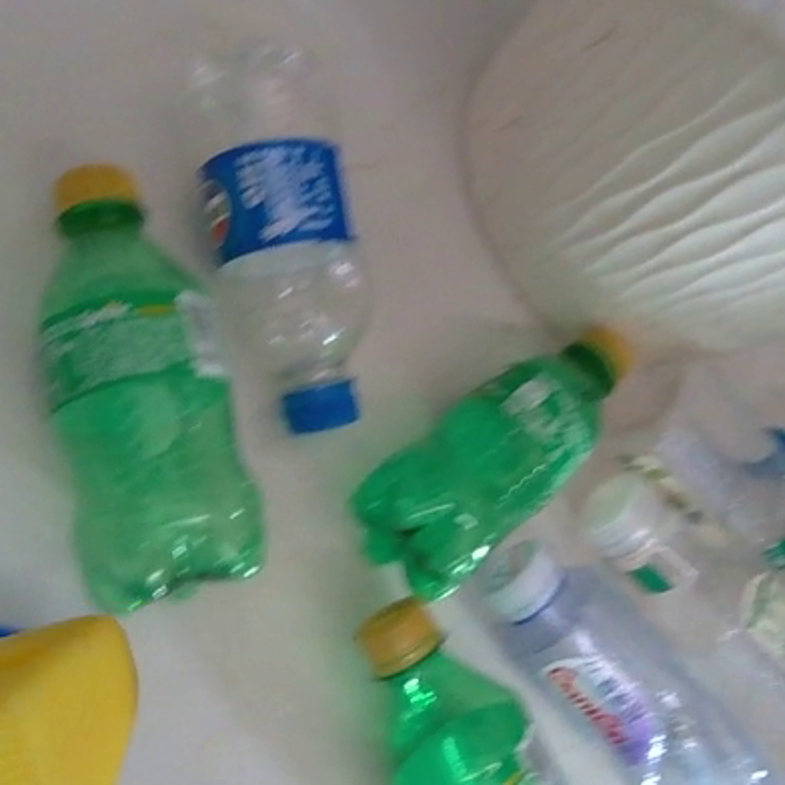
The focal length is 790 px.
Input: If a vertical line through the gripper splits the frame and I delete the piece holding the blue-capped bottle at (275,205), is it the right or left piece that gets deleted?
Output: left
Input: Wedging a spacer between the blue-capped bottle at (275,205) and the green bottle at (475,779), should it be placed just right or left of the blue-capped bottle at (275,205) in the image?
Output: right
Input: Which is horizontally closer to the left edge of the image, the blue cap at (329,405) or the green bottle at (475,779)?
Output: the blue cap
